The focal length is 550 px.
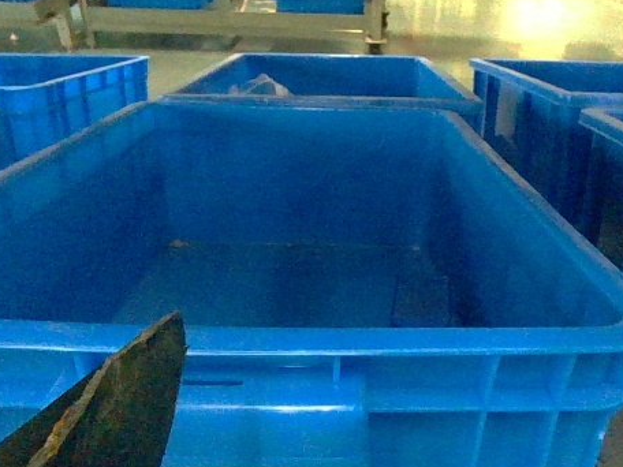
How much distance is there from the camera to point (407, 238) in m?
0.594

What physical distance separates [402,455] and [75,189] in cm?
31.7

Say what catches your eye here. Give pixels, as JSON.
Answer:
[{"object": "open blue bin", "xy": [284, 339]}]

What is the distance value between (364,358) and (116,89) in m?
0.825

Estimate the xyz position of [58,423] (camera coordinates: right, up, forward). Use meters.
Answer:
(-0.034, -0.026, 0.077)

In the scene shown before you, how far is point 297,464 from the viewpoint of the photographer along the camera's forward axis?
188mm

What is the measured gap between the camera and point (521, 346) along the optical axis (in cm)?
17.1

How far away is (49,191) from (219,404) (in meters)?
0.258

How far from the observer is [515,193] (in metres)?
0.317

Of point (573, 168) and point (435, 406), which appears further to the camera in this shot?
point (573, 168)

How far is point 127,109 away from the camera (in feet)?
1.737

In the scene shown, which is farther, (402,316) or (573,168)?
(573,168)

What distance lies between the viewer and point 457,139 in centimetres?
47.6

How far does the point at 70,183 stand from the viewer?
408mm

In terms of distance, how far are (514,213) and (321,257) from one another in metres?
0.292

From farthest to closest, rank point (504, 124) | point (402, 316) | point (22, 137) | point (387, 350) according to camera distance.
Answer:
1. point (504, 124)
2. point (22, 137)
3. point (402, 316)
4. point (387, 350)

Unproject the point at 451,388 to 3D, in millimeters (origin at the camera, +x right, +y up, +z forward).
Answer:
(47, -53, 183)

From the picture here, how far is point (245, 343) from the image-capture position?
0.173m
